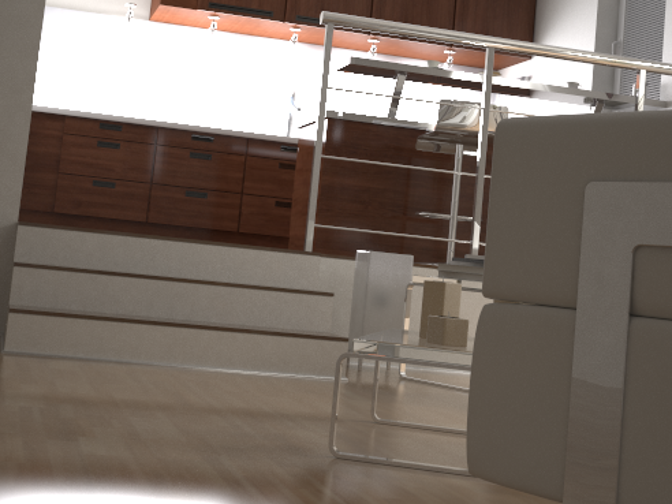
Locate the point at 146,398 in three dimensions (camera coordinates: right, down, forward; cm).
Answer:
(-51, 39, 324)

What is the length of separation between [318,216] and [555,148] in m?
5.21

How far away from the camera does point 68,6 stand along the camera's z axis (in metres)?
8.34

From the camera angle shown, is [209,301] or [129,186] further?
[129,186]

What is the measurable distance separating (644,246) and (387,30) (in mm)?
4160

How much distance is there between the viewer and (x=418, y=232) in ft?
21.7

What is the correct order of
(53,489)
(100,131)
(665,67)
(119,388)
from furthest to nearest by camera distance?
(100,131) → (665,67) → (119,388) → (53,489)

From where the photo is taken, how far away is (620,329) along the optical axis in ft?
3.84

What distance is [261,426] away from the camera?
292cm

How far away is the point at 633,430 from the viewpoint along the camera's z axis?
3.80ft

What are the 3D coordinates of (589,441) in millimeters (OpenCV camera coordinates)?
(243, 181, 1190)

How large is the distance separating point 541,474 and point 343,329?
393cm

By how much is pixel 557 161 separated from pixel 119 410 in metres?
1.92

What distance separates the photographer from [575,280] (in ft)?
4.00

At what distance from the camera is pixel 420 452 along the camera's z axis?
278 centimetres

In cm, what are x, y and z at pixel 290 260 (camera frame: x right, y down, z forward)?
(-18, 3, 483)

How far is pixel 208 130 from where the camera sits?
794 centimetres

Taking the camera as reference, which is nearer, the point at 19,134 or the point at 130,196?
the point at 19,134

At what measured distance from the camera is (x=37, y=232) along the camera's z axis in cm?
456

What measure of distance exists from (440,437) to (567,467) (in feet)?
6.20

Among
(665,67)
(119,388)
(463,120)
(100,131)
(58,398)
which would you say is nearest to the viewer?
(58,398)

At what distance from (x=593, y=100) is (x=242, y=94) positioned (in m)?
2.88

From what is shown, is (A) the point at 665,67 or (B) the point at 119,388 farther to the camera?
(A) the point at 665,67
